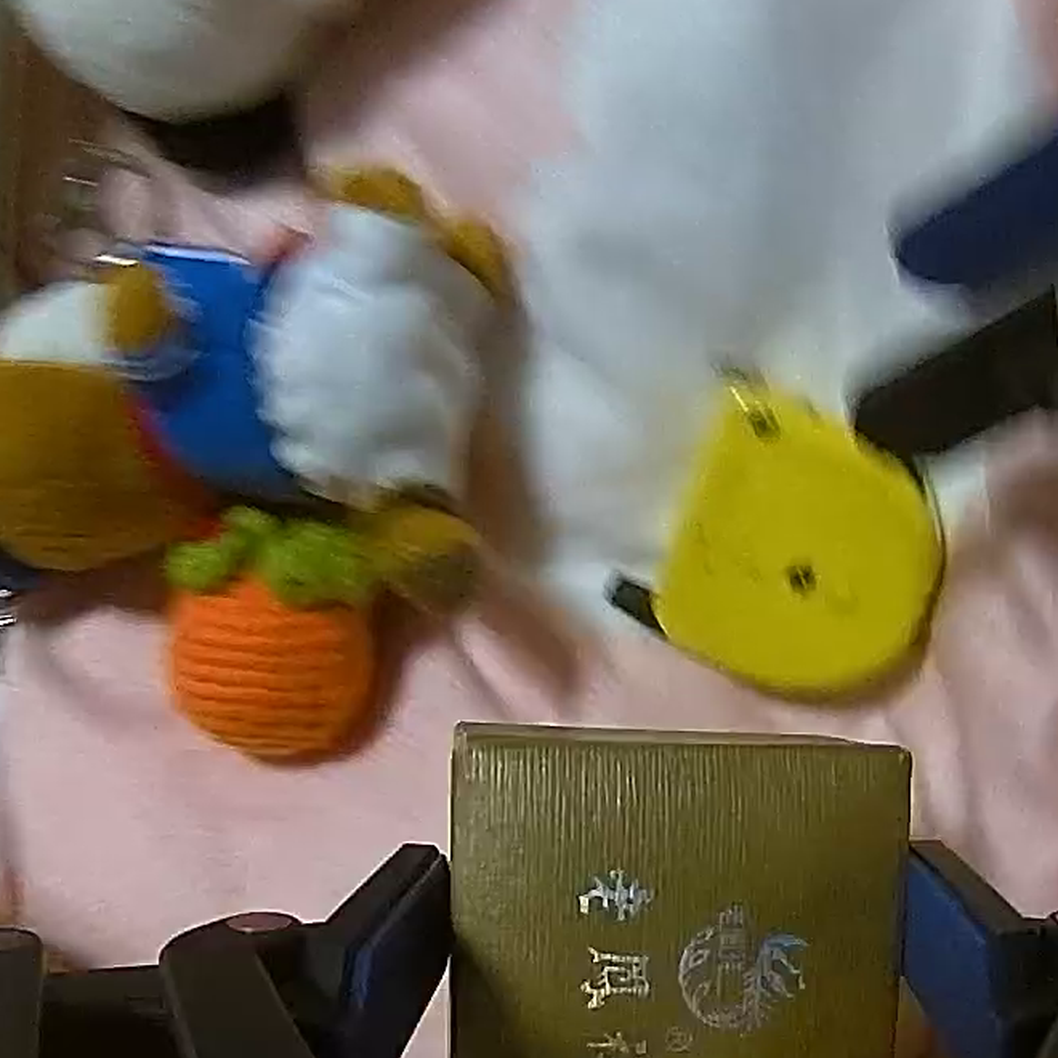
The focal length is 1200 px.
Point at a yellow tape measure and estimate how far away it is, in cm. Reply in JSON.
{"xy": [800, 558], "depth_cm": 19.4}
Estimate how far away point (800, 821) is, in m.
0.124
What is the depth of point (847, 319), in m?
0.202
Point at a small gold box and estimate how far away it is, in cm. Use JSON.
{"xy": [675, 951], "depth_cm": 12.3}
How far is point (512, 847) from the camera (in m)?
0.122
